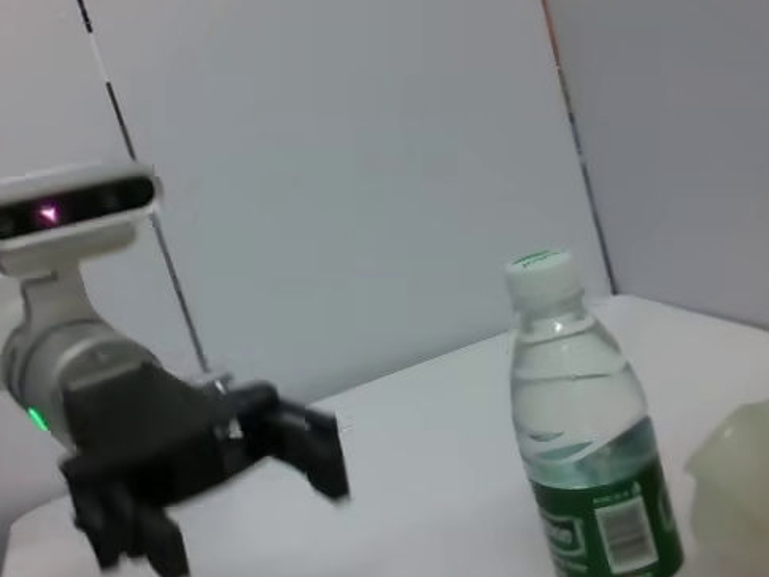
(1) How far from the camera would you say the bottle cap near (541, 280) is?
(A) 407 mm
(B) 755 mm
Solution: A
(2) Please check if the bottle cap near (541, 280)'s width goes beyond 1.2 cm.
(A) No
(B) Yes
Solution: B
